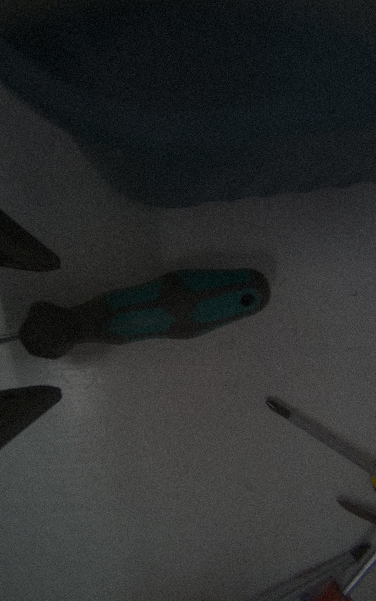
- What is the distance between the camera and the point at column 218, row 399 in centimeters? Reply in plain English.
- Roughly 12 cm.
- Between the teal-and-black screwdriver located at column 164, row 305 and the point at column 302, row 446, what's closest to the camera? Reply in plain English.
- It's the teal-and-black screwdriver located at column 164, row 305.
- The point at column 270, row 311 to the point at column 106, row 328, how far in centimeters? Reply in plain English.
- About 8 cm, straight-line.
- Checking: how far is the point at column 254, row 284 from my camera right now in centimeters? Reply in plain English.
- It's about 8 cm away.
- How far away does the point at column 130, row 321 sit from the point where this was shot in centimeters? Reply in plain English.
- Approximately 8 cm.
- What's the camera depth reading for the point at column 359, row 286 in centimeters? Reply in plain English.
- It's 11 cm away.
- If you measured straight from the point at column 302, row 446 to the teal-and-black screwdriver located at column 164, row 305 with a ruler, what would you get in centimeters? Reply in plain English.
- approx 11 cm
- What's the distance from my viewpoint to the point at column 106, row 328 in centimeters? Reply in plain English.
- Maybe 9 cm.
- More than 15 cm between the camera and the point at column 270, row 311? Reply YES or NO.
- NO
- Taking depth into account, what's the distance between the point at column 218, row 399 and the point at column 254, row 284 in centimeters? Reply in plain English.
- It comes to 7 cm.
